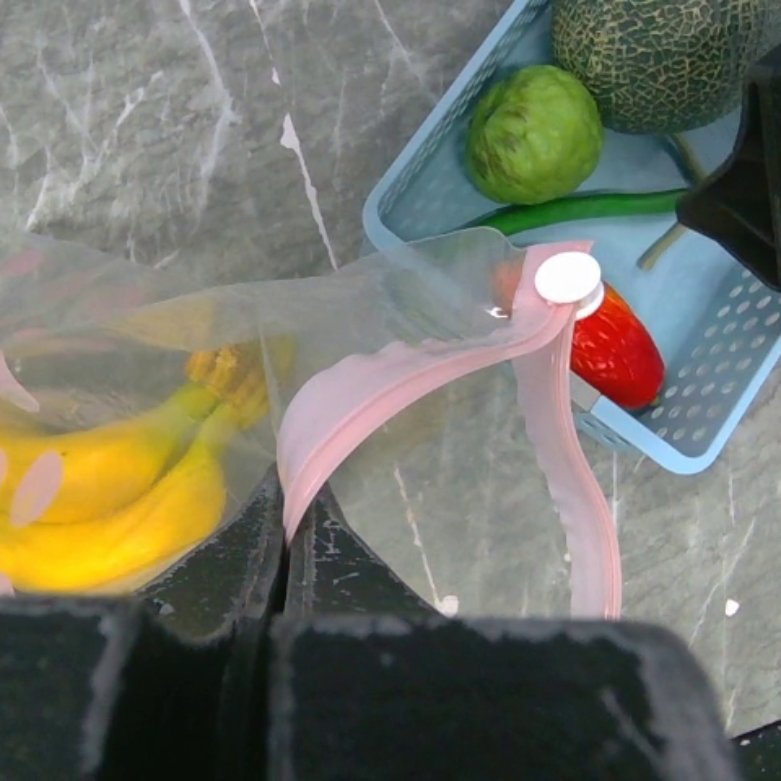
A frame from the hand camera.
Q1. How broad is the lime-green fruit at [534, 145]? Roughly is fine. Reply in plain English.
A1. The physical width of the lime-green fruit at [534, 145] comes out to 7 cm.

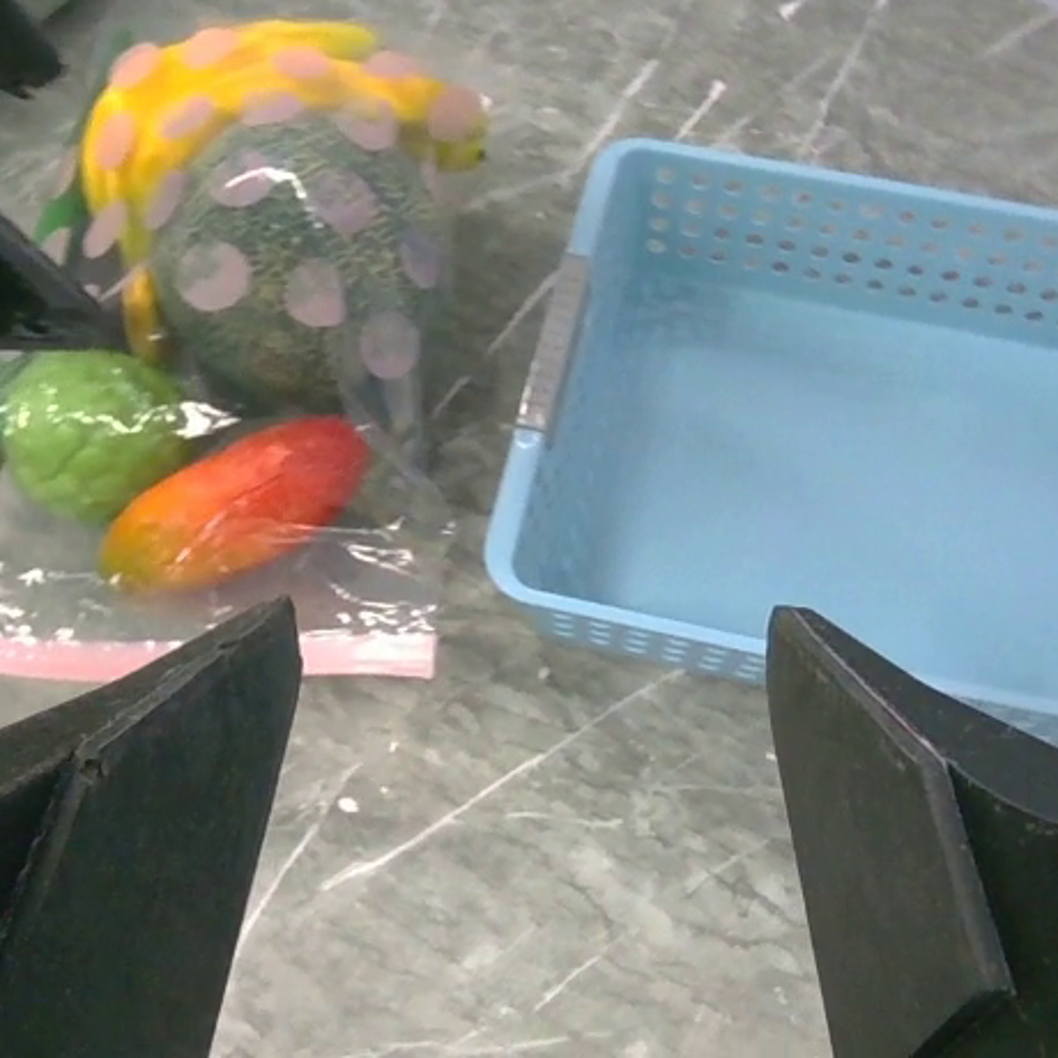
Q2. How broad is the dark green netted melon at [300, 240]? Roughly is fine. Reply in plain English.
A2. The physical width of the dark green netted melon at [300, 240] comes out to 11 cm.

